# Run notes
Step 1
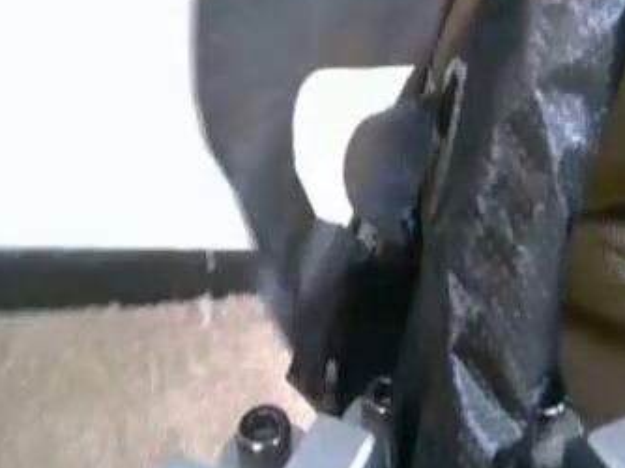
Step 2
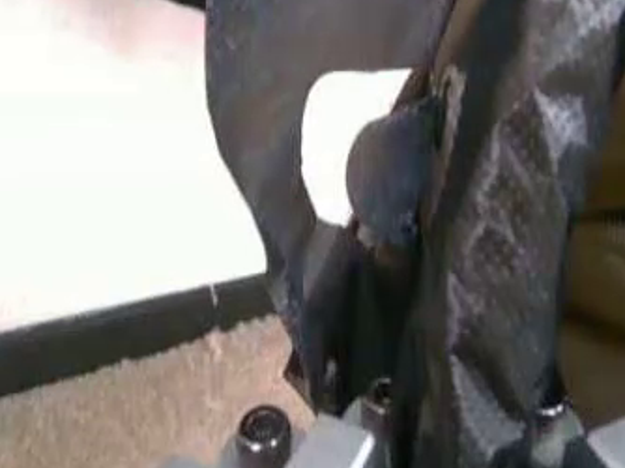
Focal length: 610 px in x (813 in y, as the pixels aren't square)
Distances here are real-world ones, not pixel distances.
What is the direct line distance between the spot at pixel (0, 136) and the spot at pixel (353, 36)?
34.3 cm
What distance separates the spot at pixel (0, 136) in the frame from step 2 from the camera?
39.7 cm
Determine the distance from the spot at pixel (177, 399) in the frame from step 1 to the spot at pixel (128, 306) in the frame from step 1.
8.4 cm
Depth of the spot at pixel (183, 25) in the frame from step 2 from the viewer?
43.1 cm
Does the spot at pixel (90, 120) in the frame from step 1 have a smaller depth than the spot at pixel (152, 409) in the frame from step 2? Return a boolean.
true
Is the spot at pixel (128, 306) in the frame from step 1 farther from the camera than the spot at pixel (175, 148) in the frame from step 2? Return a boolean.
true
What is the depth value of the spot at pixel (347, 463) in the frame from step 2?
8.3 cm
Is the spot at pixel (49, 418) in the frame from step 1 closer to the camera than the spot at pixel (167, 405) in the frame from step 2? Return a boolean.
true
